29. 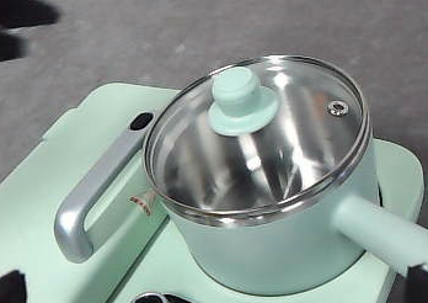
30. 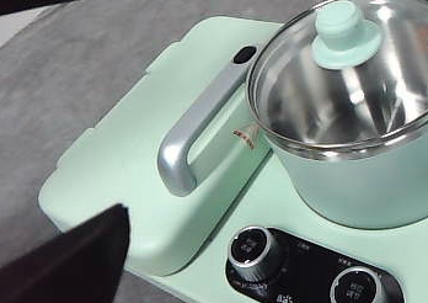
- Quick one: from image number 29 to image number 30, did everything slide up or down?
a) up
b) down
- a
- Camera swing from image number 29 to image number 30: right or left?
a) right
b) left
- b
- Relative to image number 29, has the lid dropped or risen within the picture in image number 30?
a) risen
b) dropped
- a
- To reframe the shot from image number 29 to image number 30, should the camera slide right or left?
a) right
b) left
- b
